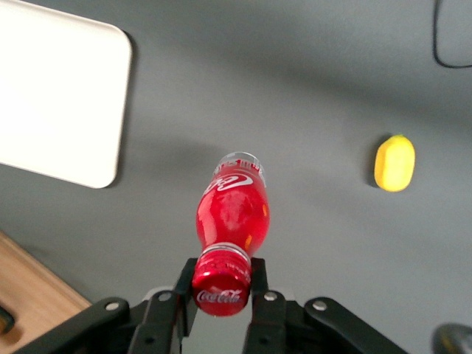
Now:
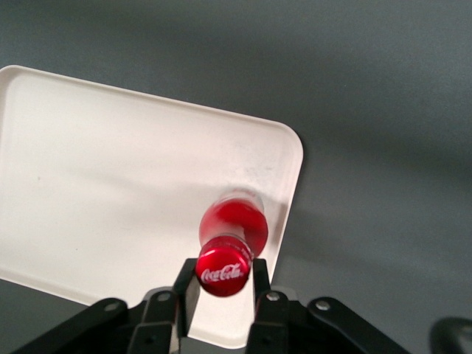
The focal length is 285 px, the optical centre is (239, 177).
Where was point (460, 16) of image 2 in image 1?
out of view
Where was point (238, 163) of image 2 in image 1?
[90, 56]
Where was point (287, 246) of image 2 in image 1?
[129, 117]
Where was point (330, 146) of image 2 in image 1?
[151, 43]
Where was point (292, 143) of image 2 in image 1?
[124, 41]
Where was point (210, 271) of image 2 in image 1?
moved
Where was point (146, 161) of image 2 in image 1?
[25, 53]
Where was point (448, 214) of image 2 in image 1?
[231, 93]
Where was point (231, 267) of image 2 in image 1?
moved
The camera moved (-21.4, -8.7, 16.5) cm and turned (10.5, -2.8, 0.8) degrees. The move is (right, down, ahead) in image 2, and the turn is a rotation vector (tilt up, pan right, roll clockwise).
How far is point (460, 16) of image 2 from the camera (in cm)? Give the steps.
Same point in image 1: out of view, so can't triangulate
Depth by eye ≈ 28.0 cm
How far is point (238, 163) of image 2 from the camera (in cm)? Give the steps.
Same point in image 1: (90, 56)
Lens distortion: small
Without the rotation = (90, 56) rotated by (-10.5, 2.8, -0.8) degrees = (114, 118)
Parallax in x = 114 − 238 = -124 px
Pixels from centre = 114 − 239 = -125 px
Depth = (focal length × move right − pixels from centre × move ahead) / parallax = (285 × (-21.4) − (-125) × 16.5) / (-124) = (-6099 − (-2062.5)) / (-124) = -4036.5 / (-124) = 32.6 cm
